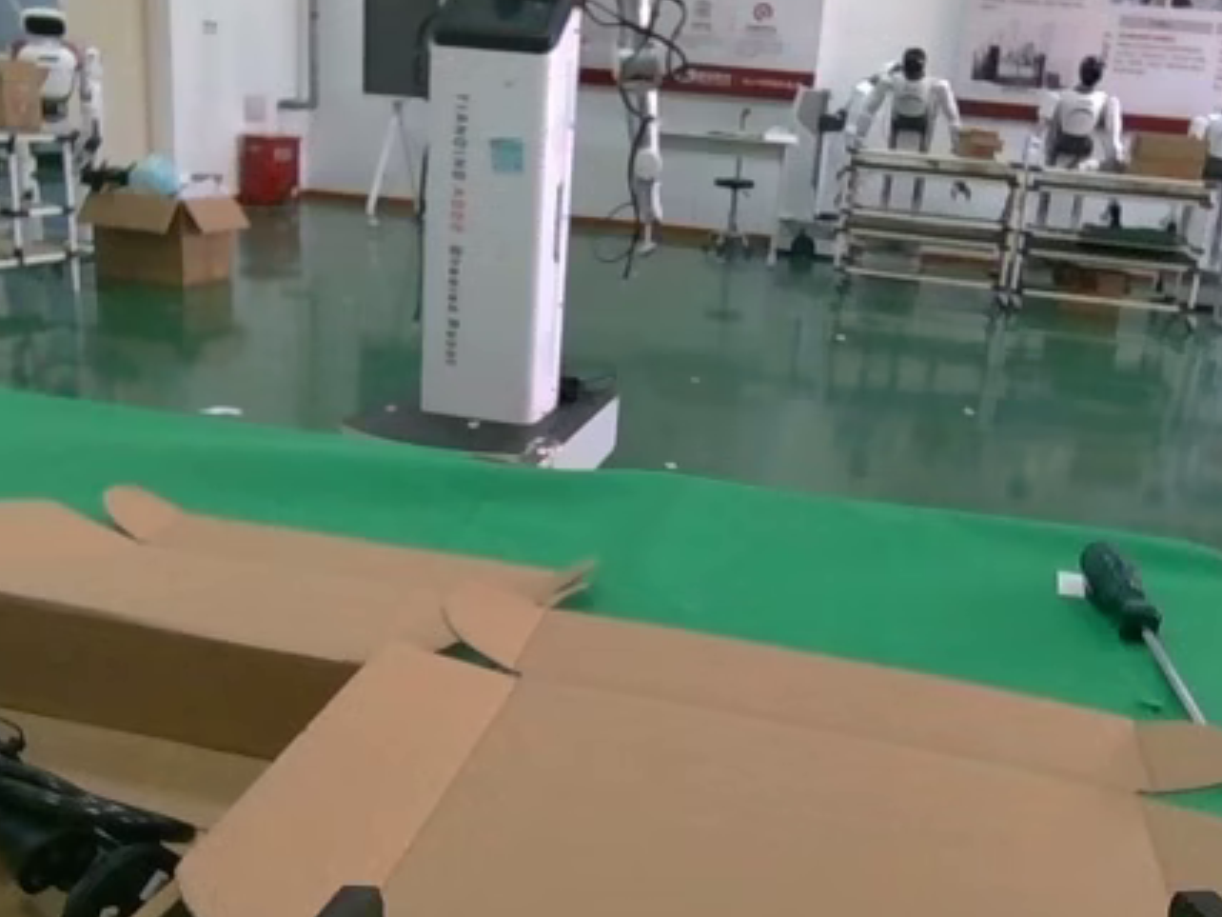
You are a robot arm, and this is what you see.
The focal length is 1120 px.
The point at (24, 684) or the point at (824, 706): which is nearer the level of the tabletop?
The point at (24, 684).
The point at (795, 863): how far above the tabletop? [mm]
About 53 mm.
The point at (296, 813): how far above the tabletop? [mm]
About 70 mm.
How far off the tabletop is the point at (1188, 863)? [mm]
About 49 mm.
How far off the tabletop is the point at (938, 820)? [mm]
About 53 mm.
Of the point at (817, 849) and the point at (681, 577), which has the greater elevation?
The point at (817, 849).
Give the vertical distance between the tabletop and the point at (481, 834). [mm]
About 55 mm.
